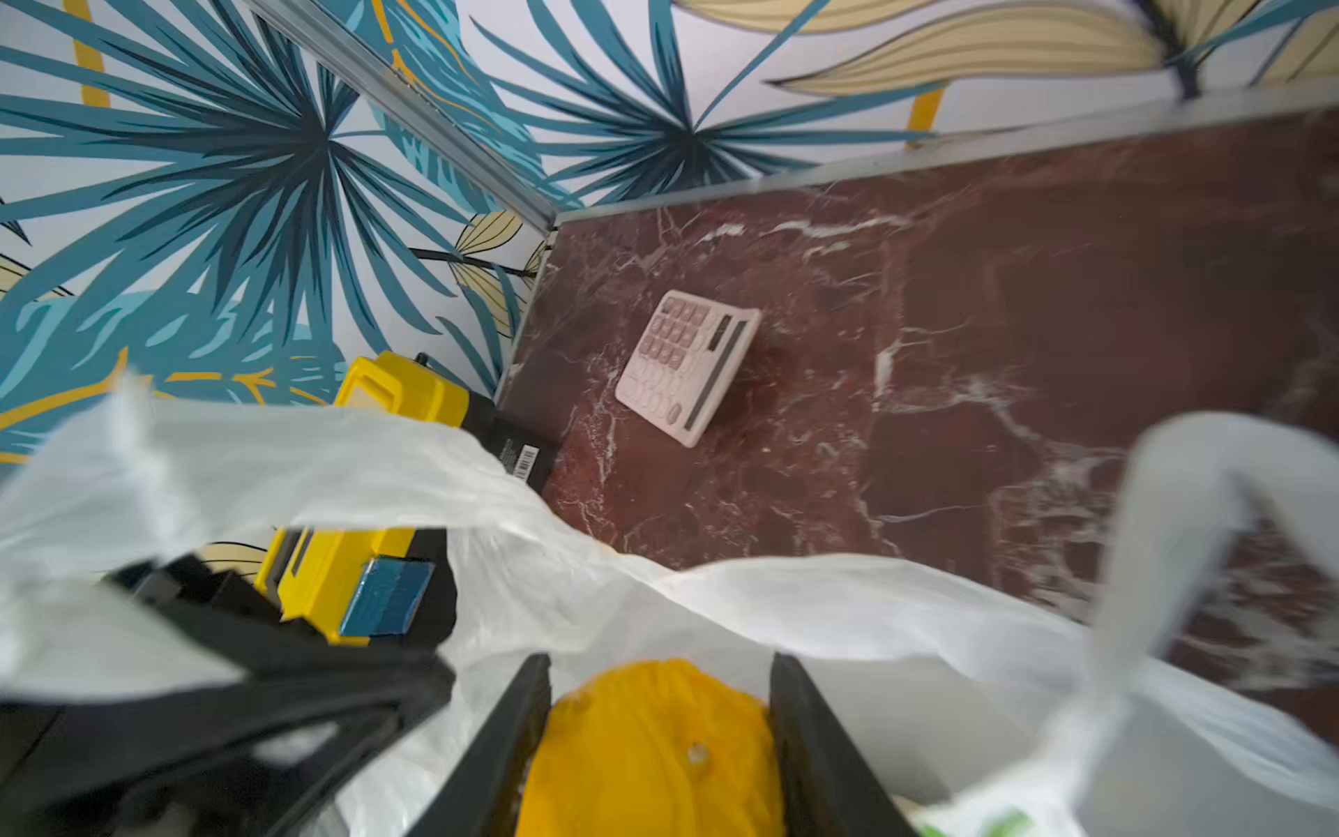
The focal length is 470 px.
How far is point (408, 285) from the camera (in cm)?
60.5
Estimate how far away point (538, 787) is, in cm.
7.9
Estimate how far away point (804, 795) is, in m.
0.075
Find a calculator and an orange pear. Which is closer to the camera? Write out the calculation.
Calculator: pixel (689, 363), depth ≈ 42.5 cm
Orange pear: pixel (653, 747), depth ≈ 8.0 cm
Compare the depths: 8.0 < 42.5
Answer: orange pear
